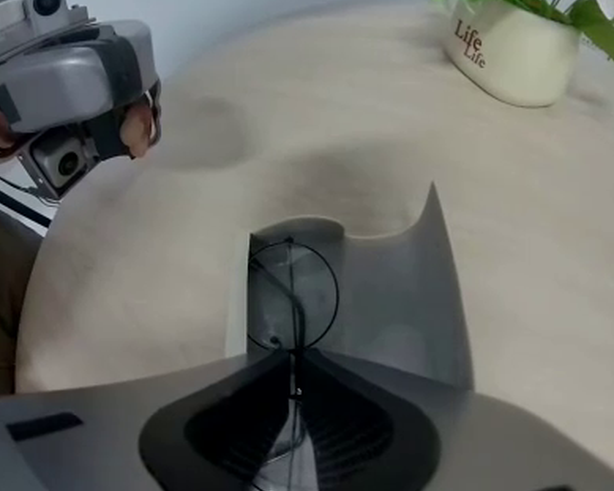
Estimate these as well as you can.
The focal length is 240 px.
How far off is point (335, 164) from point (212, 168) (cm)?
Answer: That's roughly 8.8 centimeters.
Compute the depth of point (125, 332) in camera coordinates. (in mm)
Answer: 122 millimeters or so.
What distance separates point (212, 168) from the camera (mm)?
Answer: Its depth is about 158 millimeters.
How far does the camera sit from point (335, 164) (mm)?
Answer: Roughly 141 millimeters.
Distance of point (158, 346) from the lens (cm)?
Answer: The camera is 11.7 centimeters from point (158, 346).
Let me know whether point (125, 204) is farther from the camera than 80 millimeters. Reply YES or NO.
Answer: YES
